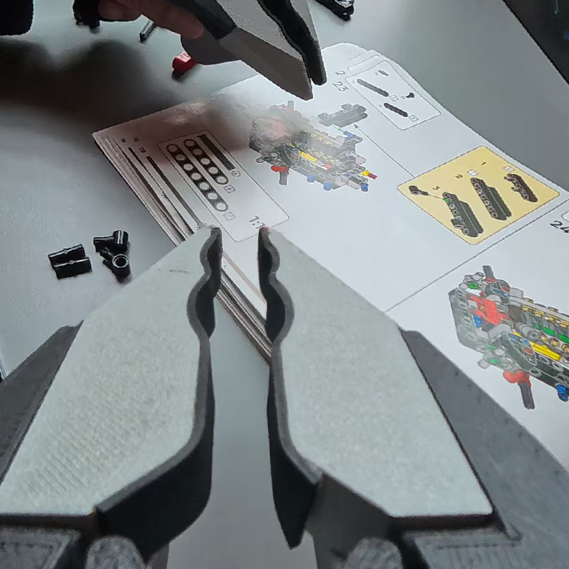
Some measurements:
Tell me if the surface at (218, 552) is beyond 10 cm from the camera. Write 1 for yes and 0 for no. 1
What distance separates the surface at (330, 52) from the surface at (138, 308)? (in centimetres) 30.1 cm
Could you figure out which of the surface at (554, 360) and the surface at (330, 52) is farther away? The surface at (330, 52)
